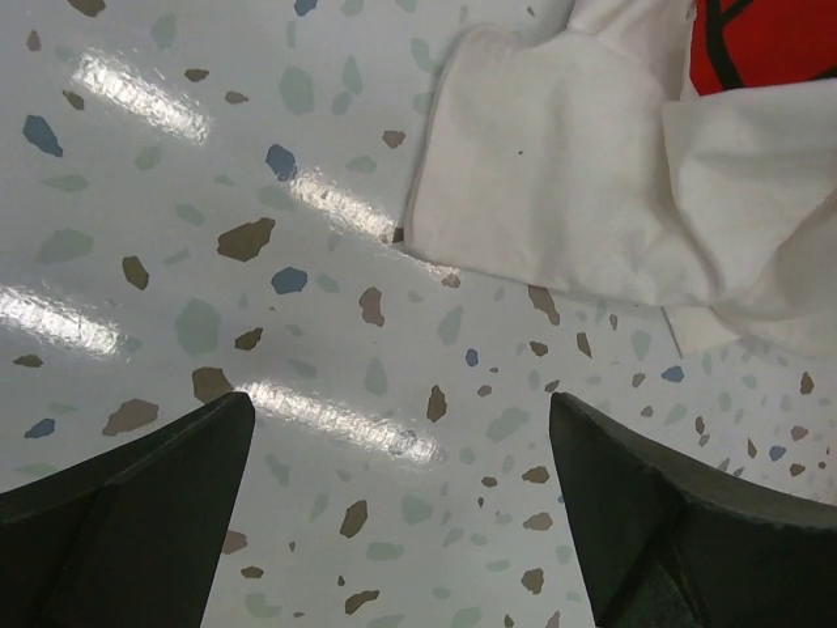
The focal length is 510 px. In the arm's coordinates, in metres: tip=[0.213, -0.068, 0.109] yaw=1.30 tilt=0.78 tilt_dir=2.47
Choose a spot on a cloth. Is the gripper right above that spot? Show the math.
Cloth: pixel (580, 170)
Where the gripper would land: (330, 342)
Error right in the image ≈ 0.118 m
Error up in the image ≈ 0.083 m
Image right, in the arm's axes = (cos(yaw), sin(yaw)) = (cos(1.30), sin(1.30)) = (0.267, 0.964)
Image up, in the arm's axes = (-sin(yaw), cos(yaw)) = (-0.964, 0.267)
Move = error right · image right + error up · image up = 0.118 · (0.267, 0.964) + 0.083 · (-0.964, 0.267) = (-0.049, 0.136) m
Target = tip + move = (0.213, -0.068) + (-0.049, 0.136) = (0.164, 0.068) m
Distance to move = √((-0.049)² + 0.136²) = 0.145 m
Lined up (within 0.02 m)? 0.145 ≥ 0.02, so no
